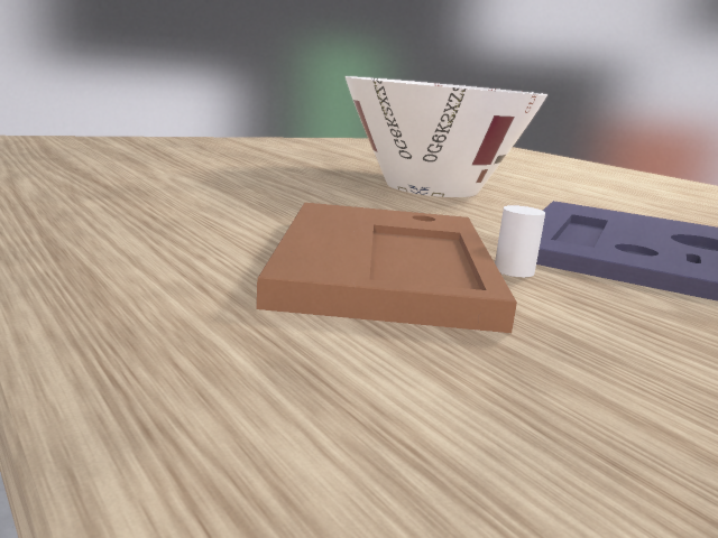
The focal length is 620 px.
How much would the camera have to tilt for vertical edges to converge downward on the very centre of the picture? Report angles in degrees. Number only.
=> 72
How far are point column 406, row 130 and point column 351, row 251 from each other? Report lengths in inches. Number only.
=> 7.6
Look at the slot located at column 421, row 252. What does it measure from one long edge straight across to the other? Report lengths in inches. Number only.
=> 1.7
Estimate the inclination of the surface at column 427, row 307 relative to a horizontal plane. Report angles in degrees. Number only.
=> 90
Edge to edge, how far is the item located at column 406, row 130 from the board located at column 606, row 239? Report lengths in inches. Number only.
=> 2.0
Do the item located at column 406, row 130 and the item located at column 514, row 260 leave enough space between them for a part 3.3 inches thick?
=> yes
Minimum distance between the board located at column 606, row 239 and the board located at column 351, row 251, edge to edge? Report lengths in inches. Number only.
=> 0.6
